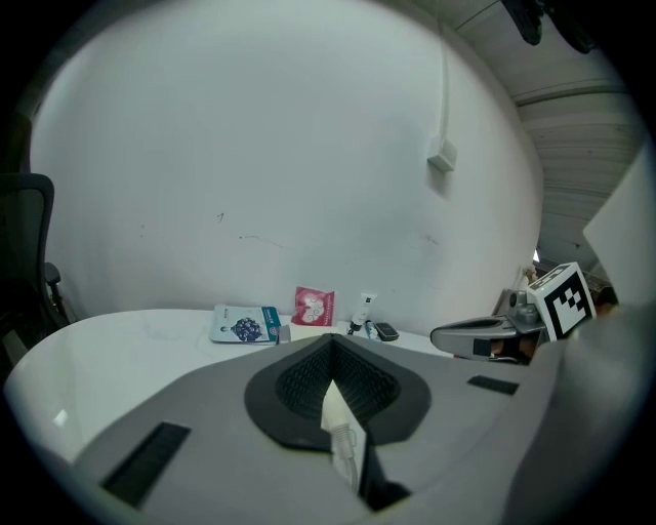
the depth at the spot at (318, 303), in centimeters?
37.0 centimetres
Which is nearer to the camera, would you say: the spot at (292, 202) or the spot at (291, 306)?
the spot at (292, 202)
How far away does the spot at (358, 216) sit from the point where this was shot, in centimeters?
36.7 centimetres
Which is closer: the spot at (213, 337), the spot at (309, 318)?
the spot at (213, 337)
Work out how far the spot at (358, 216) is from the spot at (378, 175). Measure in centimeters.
11.9 centimetres
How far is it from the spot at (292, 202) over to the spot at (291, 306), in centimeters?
25.3 centimetres
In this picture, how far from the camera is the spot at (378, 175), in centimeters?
35.0 centimetres
